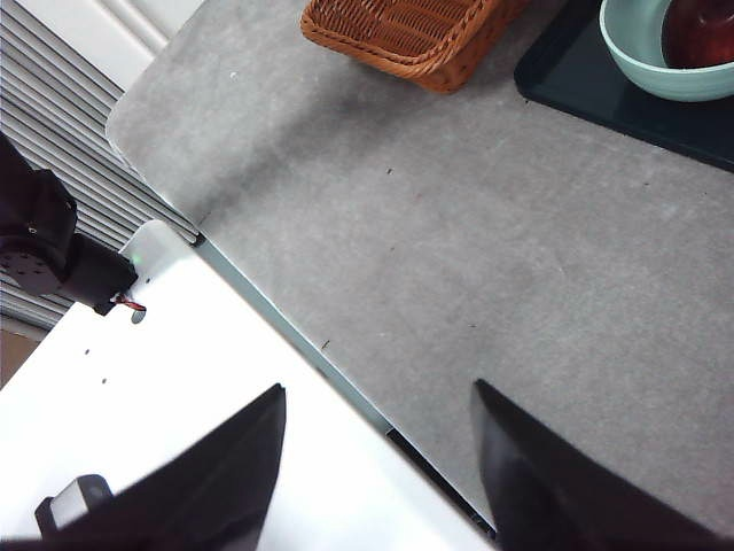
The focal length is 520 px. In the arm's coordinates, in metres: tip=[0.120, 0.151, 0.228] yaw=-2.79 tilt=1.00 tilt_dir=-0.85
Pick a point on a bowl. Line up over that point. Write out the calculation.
Bowl: pixel (631, 23)
Spot straight below the gripper: (562, 501)
Gap right in the image ≈ 0.104 m
Gap up in the image ≈ 0.292 m
Image right, in the arm's axes = (cos(yaw), sin(yaw)) = (cos(-2.79), sin(-2.79)) = (-0.939, -0.344)
Image up, in the arm's axes = (-sin(yaw), cos(yaw)) = (0.344, -0.939)
Move = gap right * image right + gap up * image up = 0.104 * (-0.939, -0.344) + 0.292 * (0.344, -0.939) = (0.003, -0.310) m
New position = tip + move = (0.120, 0.151) + (0.003, -0.310) = (0.123, -0.159) m
Distance to move = sqrt(0.003^2 + (-0.310)^2) = 0.310 m
Lined up already (within 0.02 m)? 0.310 >= 0.02, so no
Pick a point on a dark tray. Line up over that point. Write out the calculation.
Dark tray: pixel (569, 74)
Spot straight below the gripper: (562, 501)
Gap right in the image ≈ 0.058 m
Gap up in the image ≈ 0.295 m
Image right, in the arm's axes = (cos(yaw), sin(yaw)) = (cos(-2.79), sin(-2.79)) = (-0.939, -0.344)
Image up, in the arm's axes = (-sin(yaw), cos(yaw)) = (0.344, -0.939)
Move = gap right * image right + gap up * image up = 0.058 * (-0.939, -0.344) + 0.295 * (0.344, -0.939) = (0.047, -0.297) m
New position = tip + move = (0.120, 0.151) + (0.047, -0.297) = (0.167, -0.146) m
Distance to move = sqrt(0.047^2 + (-0.297)^2) = 0.301 m
Lined up already (within 0.02 m)? 0.301 >= 0.02, so no
